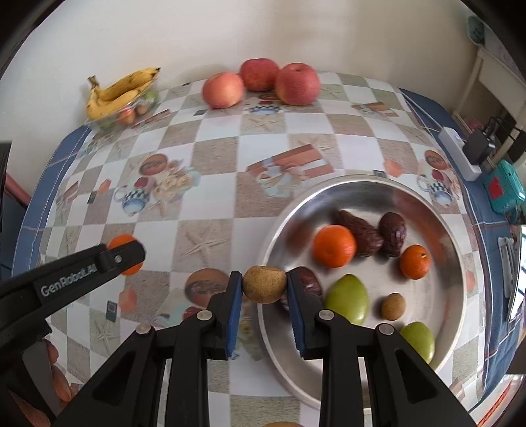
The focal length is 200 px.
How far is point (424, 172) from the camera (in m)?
0.225
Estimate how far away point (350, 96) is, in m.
0.320
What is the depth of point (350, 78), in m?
0.336
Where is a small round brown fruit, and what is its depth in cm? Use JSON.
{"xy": [393, 306], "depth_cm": 14.9}
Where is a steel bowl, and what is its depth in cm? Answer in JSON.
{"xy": [296, 224], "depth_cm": 19.2}
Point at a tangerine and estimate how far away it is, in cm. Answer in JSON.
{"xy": [335, 243], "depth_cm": 16.8}
